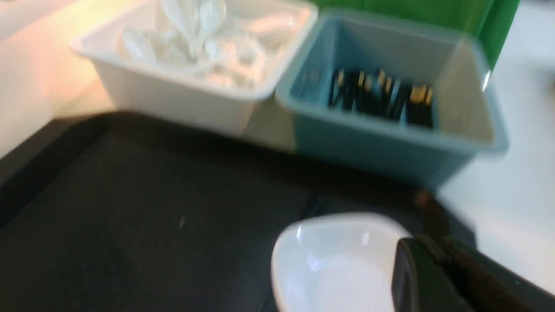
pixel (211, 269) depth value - 336mm
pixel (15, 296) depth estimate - 303mm
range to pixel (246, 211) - 388mm
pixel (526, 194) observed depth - 448mm
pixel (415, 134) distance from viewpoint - 365mm
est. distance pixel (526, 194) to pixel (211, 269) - 358mm
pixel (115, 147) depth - 441mm
